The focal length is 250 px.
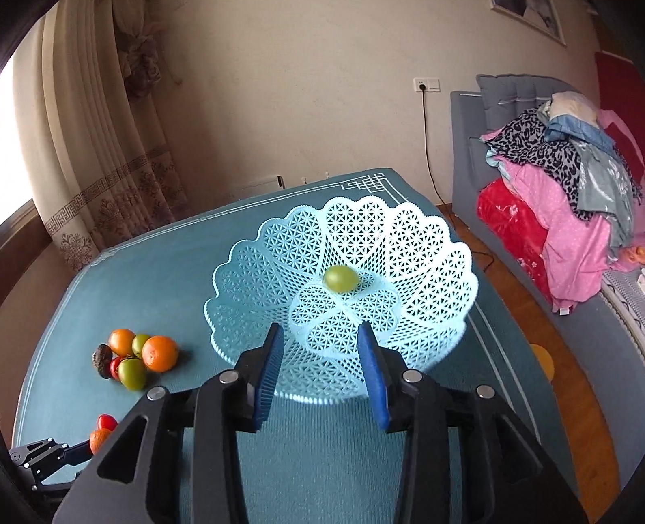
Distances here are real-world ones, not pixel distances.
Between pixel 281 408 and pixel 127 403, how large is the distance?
17.8 centimetres

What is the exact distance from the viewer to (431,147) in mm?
1357

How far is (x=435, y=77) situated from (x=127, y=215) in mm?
1732

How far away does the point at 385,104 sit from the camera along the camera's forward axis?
118.9cm

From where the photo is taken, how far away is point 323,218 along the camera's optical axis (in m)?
0.276

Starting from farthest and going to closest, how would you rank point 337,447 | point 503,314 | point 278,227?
point 278,227 → point 503,314 → point 337,447

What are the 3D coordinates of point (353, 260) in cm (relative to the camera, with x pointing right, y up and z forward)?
(3.4, 0.2, 26.8)

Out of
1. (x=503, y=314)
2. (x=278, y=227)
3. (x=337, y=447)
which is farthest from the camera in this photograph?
(x=278, y=227)

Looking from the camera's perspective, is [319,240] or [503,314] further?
[319,240]

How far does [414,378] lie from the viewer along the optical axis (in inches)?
2.92

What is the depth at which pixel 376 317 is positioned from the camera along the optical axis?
0.211m

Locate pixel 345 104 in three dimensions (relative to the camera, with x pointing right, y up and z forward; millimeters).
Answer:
(126, 868, 1178)

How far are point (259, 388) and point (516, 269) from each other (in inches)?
55.65

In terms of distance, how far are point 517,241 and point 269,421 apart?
131.9 centimetres

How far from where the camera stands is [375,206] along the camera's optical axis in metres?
0.259

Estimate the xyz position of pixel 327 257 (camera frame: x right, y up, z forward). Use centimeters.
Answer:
(0.6, 0.5, 27.4)

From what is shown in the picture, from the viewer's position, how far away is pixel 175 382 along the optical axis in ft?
0.630

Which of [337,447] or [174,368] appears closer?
[337,447]

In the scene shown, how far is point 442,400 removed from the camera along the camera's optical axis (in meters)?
0.064

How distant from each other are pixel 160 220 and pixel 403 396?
49.76 inches

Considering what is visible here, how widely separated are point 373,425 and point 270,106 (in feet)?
4.628

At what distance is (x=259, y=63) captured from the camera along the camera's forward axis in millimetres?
980
